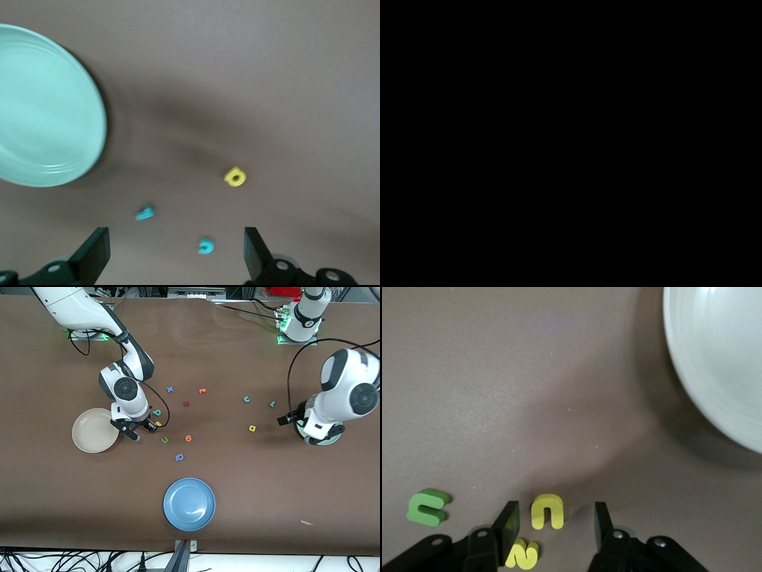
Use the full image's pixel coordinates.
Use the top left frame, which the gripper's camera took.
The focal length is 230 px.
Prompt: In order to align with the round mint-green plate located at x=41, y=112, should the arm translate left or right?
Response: Left, judging by the image.

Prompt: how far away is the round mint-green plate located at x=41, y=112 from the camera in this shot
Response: Estimated at 29.9 cm.

